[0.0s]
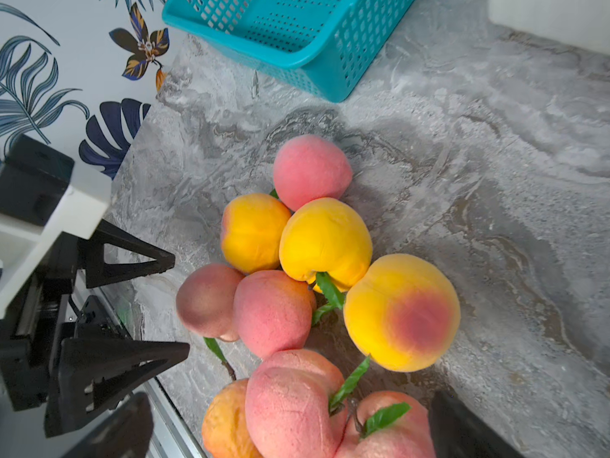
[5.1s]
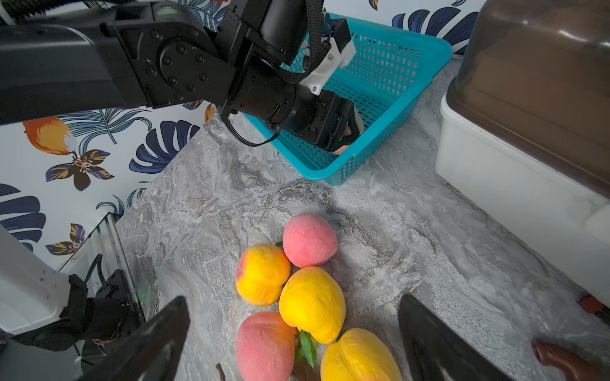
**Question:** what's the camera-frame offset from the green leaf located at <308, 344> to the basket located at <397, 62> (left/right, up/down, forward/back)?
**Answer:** 152 millimeters right, then 357 millimeters up, then 106 millimeters forward

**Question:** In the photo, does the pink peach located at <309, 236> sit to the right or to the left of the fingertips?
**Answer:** Right

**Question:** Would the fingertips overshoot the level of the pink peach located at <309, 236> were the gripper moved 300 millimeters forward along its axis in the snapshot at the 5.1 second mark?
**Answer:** Yes

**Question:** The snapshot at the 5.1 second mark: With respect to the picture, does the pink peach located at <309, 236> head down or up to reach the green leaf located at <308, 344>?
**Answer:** Down

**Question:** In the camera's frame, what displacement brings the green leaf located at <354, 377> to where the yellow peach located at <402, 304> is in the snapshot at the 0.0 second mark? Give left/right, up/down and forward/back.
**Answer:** 28 millimeters right, then 50 millimeters up, then 14 millimeters back

